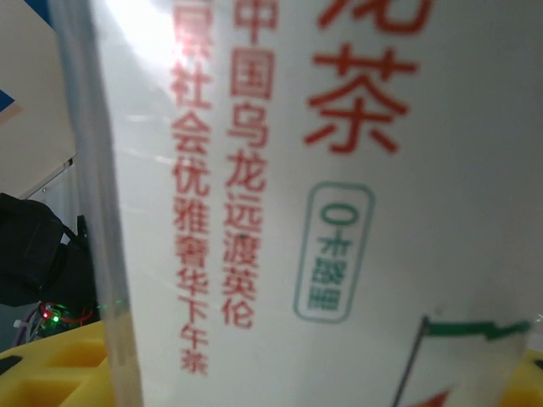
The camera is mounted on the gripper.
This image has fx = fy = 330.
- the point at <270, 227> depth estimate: 1.8 inches.
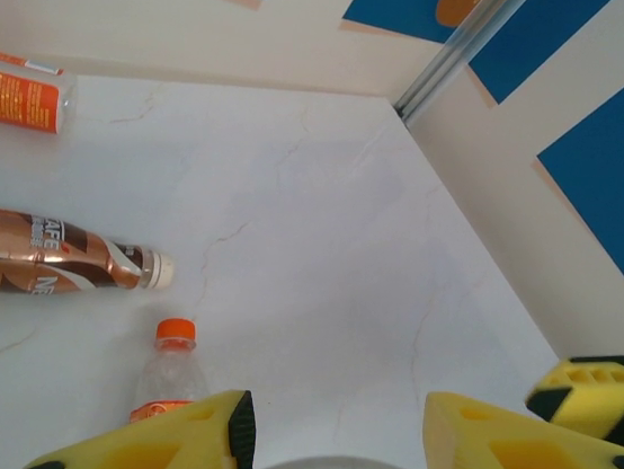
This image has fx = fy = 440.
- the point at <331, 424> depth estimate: 16.2 inches.
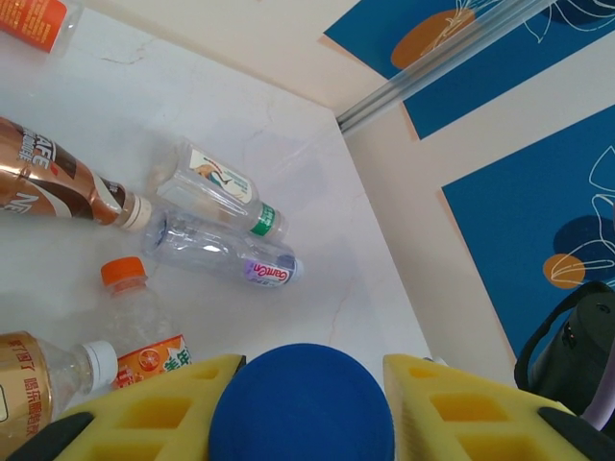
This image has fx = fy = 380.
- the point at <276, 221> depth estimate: 17.4 inches.
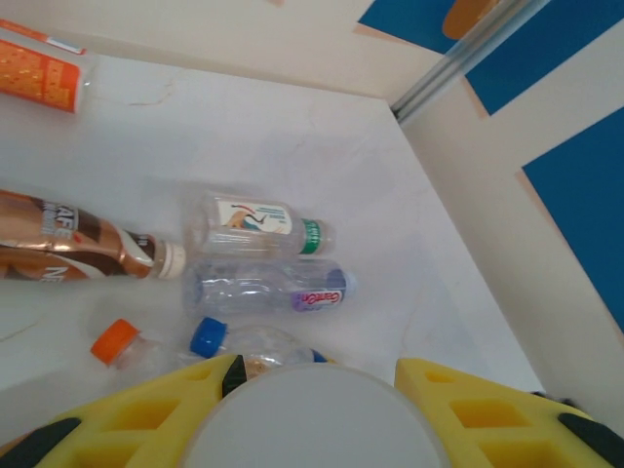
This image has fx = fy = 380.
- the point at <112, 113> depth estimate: 15.4 inches.
